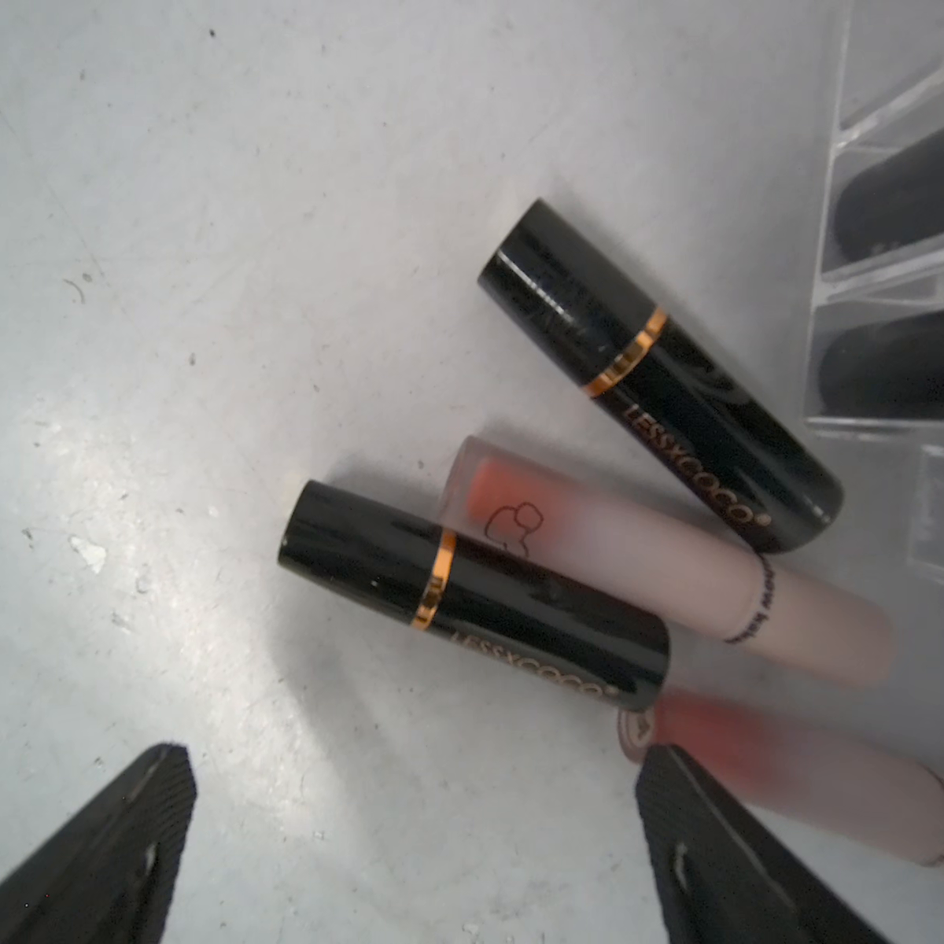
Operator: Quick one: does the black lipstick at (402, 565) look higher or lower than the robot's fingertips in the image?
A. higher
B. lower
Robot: A
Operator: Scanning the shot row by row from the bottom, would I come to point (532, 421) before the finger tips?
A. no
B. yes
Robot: A
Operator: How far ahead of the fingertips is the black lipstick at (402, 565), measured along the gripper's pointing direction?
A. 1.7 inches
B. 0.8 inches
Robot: B
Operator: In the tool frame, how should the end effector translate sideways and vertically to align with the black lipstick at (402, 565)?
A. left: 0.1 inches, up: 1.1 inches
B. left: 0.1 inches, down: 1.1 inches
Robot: A
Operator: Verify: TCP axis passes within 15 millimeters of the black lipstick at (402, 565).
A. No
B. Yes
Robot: A
